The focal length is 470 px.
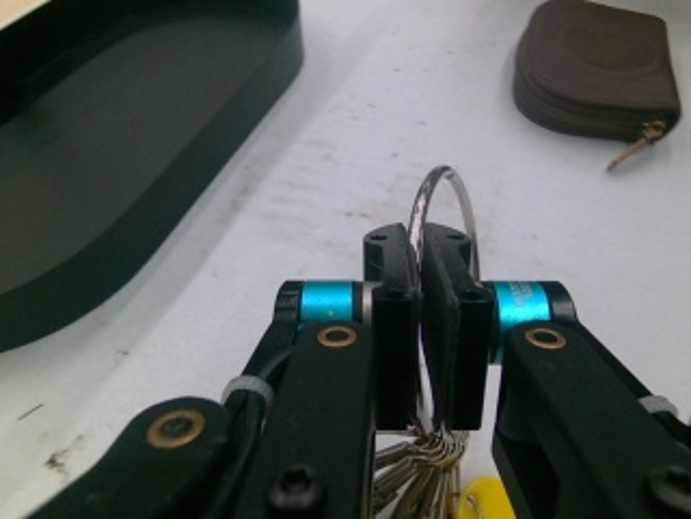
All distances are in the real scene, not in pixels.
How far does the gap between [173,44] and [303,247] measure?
0.658ft

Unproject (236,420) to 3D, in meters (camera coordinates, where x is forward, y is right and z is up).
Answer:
(0.064, -0.015, -0.022)

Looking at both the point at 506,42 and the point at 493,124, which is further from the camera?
the point at 506,42

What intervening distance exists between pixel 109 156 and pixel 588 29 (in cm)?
28.0

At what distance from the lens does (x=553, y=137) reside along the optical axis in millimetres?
254

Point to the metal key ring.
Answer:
[443,206]

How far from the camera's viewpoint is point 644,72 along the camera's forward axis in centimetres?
24.1

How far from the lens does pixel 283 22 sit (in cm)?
31.7

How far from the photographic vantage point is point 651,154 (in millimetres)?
243

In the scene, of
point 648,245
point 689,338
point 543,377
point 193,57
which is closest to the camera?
point 543,377

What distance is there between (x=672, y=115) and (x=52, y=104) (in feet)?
1.122

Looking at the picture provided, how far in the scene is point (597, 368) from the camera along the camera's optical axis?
0.214 feet

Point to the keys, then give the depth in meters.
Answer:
(422,455), 0.104 meters

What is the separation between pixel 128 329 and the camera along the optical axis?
0.192 metres

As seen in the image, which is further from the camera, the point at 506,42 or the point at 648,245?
the point at 506,42

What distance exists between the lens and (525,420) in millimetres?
68

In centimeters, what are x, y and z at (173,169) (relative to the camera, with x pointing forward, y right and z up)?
(20.9, -7.5, 3.9)

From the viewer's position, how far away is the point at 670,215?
218 mm

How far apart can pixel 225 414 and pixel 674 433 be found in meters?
0.058
